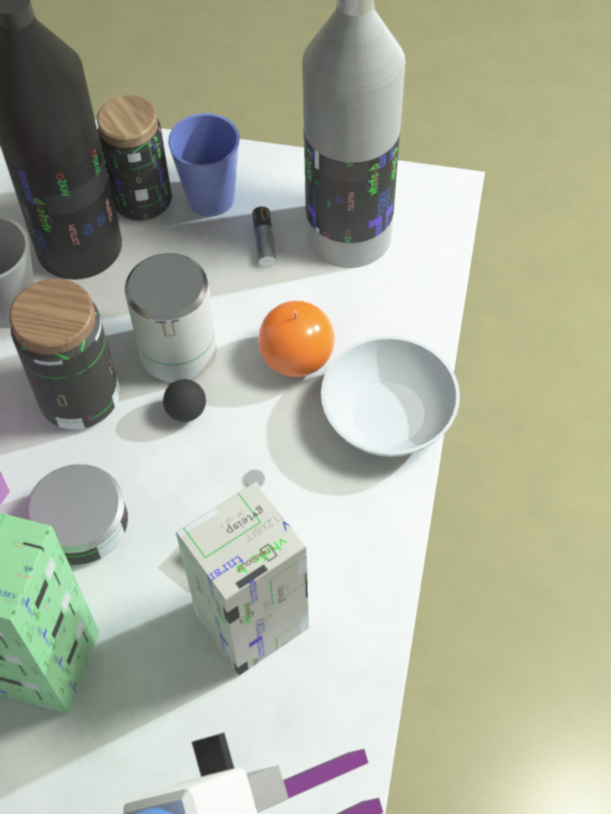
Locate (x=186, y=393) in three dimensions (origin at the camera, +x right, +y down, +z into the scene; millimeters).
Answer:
(-107, -12, 1100)

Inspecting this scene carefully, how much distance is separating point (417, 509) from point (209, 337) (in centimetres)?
24.7

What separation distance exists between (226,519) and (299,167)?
52.0 cm

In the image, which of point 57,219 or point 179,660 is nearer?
point 179,660

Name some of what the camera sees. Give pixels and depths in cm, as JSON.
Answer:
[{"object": "bottle", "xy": [54, 149], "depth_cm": 105.8}, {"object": "cup", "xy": [204, 148], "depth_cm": 124.1}]

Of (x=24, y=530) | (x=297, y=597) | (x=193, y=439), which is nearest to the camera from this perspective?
(x=24, y=530)

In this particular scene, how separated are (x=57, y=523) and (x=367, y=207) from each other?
0.406 meters

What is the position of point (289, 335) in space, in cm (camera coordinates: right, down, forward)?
(-1.4, -6.4, 110.3)

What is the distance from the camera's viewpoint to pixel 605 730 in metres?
1.583

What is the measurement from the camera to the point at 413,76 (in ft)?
7.175

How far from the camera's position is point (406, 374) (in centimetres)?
114.2

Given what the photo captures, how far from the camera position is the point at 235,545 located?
883 mm

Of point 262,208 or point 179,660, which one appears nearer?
point 179,660

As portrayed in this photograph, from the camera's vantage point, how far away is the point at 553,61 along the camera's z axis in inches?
86.67

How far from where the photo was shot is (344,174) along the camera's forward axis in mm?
1100

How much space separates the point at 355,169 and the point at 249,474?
290 mm

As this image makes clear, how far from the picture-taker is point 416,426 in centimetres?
112.0

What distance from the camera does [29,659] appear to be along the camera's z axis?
88.0 centimetres
